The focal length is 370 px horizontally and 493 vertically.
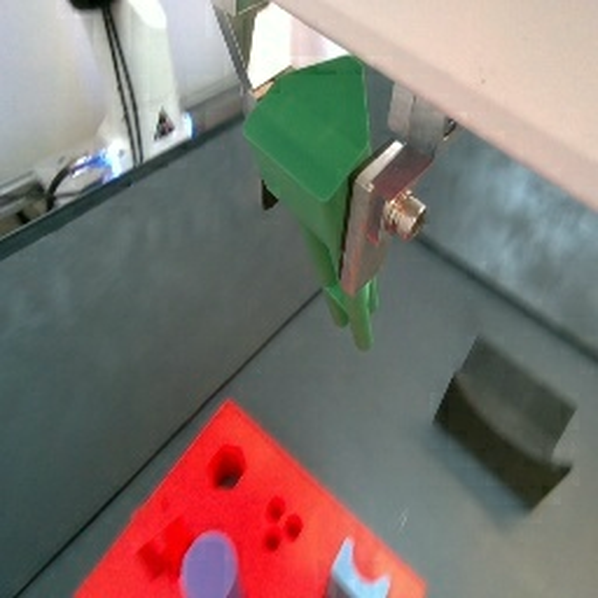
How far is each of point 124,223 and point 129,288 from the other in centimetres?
5.5

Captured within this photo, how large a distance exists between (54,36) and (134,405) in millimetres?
656

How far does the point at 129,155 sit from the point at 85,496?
0.395m

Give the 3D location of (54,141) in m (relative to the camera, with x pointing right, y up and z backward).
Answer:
(-0.518, 0.263, -0.792)

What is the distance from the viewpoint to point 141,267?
16.12 inches

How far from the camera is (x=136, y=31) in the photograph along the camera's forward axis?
0.482 meters

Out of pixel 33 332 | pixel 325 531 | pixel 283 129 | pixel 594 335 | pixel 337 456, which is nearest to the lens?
pixel 283 129

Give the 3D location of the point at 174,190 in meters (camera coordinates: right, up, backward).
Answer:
(-0.140, 0.099, -0.435)

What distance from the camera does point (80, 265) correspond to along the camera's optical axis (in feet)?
1.235

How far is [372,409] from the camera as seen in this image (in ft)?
1.480

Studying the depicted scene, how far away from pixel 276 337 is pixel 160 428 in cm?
17.5

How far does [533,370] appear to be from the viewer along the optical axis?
49.0cm

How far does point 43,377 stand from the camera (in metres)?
0.353

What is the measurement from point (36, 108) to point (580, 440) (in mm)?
1017

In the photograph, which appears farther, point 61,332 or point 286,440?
point 286,440

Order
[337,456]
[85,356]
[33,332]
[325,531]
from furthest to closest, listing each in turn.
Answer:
[337,456] > [85,356] > [33,332] > [325,531]

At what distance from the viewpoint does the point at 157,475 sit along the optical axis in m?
0.400

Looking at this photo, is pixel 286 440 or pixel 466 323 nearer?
pixel 286 440

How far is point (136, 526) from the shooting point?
323 millimetres

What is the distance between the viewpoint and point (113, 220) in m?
0.396

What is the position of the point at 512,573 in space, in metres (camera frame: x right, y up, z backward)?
(0.218, -0.202, -0.358)

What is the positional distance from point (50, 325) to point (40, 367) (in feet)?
0.103

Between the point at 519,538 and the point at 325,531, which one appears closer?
the point at 325,531
